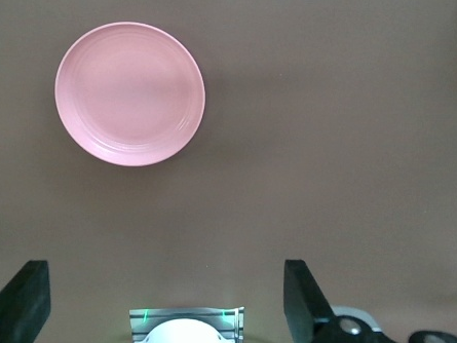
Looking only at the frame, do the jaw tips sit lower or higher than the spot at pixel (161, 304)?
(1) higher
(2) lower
1
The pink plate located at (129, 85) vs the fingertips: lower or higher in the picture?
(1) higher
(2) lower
1
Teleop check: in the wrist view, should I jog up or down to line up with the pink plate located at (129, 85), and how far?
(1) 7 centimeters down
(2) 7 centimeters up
2
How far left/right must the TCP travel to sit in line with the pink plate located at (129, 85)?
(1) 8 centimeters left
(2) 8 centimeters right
1
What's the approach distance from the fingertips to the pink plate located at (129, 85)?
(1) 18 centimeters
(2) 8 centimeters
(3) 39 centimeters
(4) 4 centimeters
3
